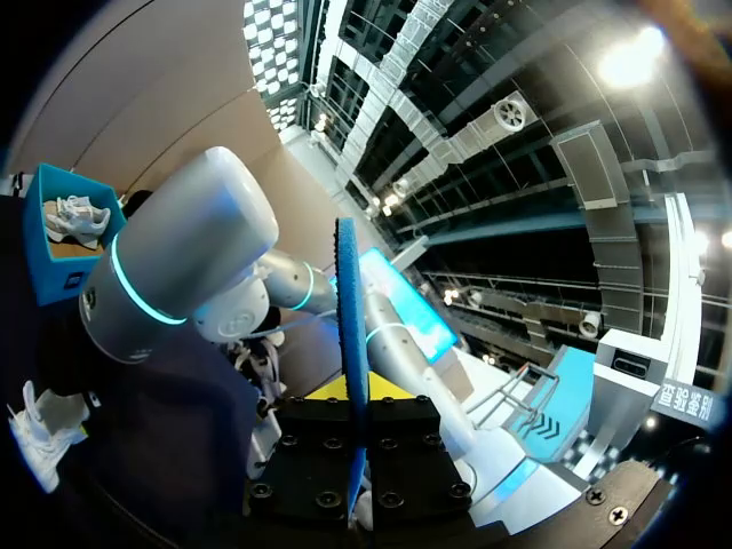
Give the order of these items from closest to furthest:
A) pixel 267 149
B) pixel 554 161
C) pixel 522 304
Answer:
1. pixel 267 149
2. pixel 554 161
3. pixel 522 304

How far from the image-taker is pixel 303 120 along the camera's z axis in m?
6.51

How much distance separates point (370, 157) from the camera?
6369 mm

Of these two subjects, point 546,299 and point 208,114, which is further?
point 546,299

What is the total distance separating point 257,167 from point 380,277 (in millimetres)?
1672

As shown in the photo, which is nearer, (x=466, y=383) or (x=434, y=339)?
(x=434, y=339)

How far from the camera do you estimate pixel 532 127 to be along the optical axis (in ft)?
8.36

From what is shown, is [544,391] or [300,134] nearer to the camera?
[544,391]

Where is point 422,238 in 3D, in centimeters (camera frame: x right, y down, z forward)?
(167.6, -118.6, 670.8)

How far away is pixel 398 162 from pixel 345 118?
81.38 inches

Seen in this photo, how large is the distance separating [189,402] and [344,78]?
22.005 ft

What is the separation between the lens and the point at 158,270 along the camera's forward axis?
0.12 metres

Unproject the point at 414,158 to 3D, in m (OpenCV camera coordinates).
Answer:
(1.232, -2.950, 5.267)

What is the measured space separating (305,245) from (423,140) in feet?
11.64

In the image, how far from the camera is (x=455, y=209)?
5.50 meters

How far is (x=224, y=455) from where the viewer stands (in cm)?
44.4

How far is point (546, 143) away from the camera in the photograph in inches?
100.27

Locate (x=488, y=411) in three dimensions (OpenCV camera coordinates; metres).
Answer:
(0.994, 1.041, 1.534)

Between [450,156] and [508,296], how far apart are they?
12.301ft

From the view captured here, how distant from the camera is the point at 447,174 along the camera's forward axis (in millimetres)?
4954

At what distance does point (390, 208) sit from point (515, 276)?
4170mm

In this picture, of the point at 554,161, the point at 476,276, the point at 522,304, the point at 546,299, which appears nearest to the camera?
the point at 554,161

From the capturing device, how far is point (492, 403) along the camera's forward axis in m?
1.59
